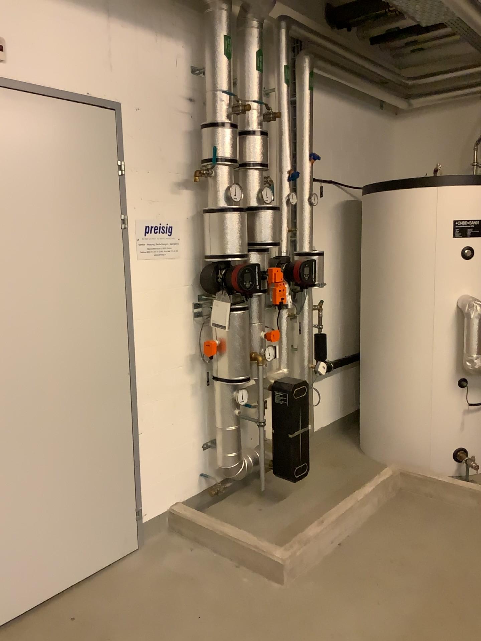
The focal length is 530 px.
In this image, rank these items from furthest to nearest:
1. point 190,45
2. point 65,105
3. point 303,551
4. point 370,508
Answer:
point 370,508 → point 190,45 → point 303,551 → point 65,105

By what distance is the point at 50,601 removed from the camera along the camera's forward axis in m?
2.40

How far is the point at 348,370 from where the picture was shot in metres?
4.33

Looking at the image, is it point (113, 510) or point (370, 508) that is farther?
point (370, 508)

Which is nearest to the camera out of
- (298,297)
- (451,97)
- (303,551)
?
(303,551)

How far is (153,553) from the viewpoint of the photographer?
8.97ft

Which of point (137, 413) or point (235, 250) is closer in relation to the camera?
point (137, 413)

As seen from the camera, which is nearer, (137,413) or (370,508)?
(137,413)

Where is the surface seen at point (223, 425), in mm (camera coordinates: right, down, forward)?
(-101, 686, 3262)

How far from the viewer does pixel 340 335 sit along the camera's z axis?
4.16 meters

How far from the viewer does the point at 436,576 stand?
2.51 metres

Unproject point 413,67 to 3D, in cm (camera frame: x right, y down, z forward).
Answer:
(139, -196, 427)

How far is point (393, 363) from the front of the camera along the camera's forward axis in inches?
143

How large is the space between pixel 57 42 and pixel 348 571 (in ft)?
8.95

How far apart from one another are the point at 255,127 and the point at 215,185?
46 centimetres

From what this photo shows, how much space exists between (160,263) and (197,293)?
300 millimetres

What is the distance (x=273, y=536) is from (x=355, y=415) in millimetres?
1694

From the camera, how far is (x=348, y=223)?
13.4 feet

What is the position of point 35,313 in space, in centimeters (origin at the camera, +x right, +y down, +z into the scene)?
(-86, 0, 225)

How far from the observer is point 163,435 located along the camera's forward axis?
2.92m

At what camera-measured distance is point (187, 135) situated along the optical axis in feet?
9.49

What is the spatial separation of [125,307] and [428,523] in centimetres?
203

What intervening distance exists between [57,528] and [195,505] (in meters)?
0.91
